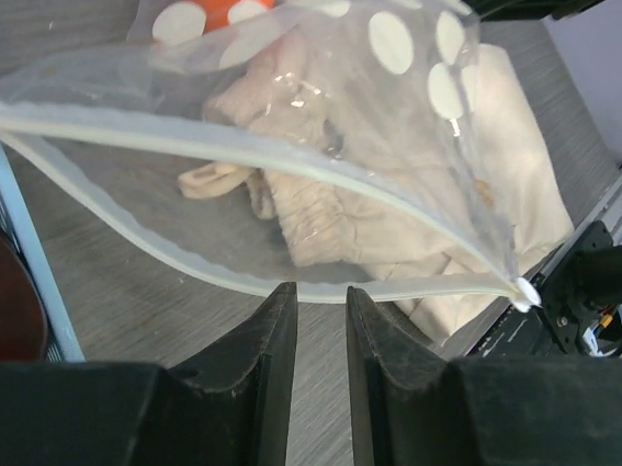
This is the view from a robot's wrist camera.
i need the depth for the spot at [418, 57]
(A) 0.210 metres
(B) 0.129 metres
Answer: (A) 0.210 metres
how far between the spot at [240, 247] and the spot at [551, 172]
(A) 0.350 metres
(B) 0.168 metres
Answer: (A) 0.350 metres
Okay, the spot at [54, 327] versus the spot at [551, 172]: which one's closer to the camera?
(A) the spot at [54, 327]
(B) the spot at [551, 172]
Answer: (A) the spot at [54, 327]
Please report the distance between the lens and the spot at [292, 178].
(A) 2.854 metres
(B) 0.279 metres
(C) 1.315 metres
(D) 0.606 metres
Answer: (B) 0.279 metres
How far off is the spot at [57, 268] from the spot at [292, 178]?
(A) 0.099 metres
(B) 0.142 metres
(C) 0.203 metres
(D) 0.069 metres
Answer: (B) 0.142 metres
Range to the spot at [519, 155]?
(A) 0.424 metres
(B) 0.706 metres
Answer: (A) 0.424 metres
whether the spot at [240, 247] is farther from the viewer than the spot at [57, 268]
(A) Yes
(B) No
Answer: (A) Yes
